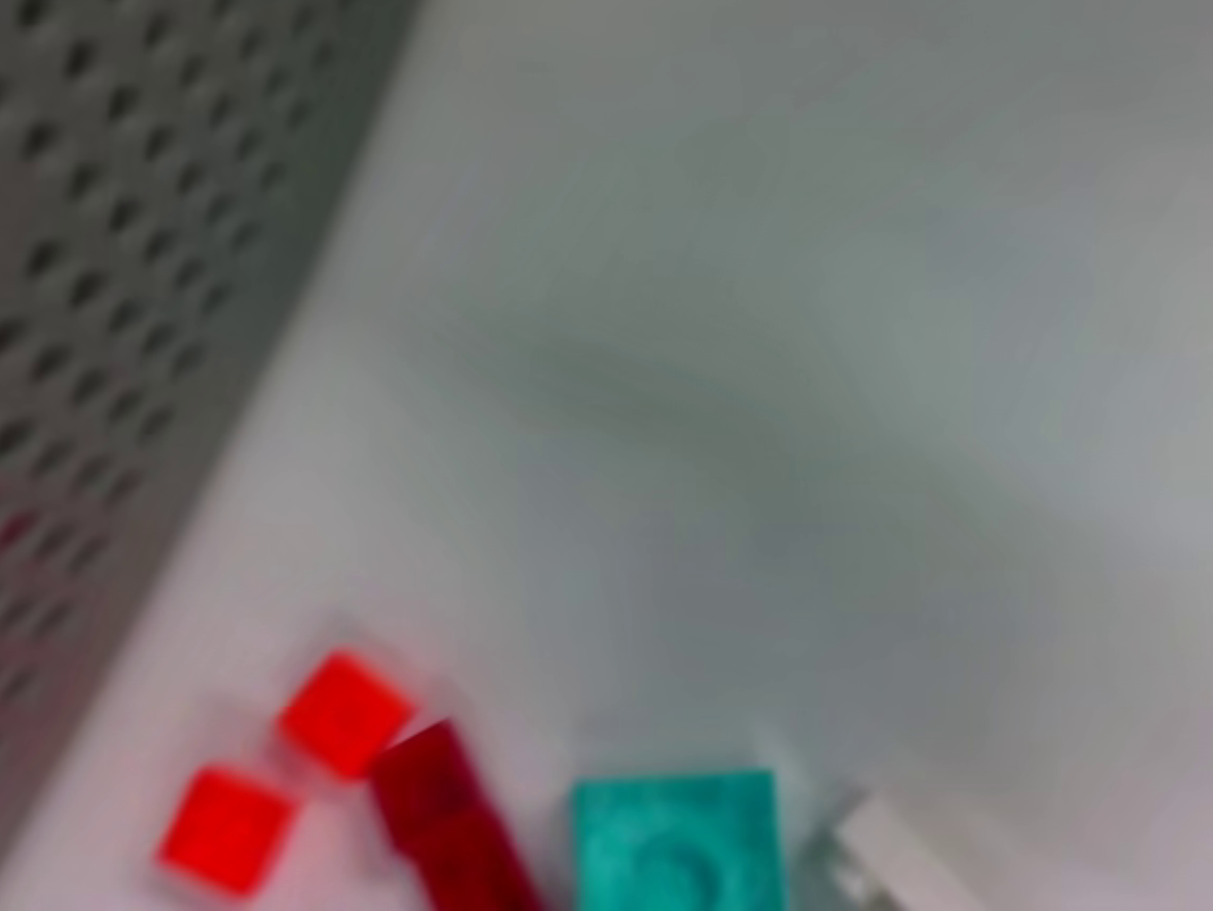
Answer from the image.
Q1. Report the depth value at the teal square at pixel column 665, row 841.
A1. 199 mm

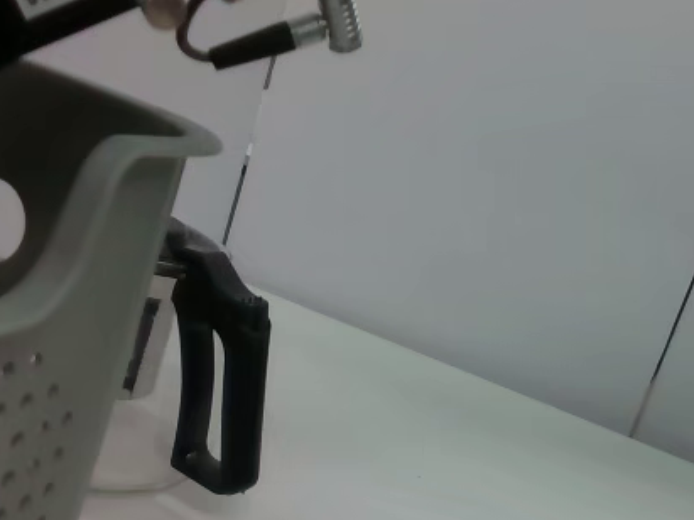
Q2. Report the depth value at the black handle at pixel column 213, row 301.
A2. 446 mm

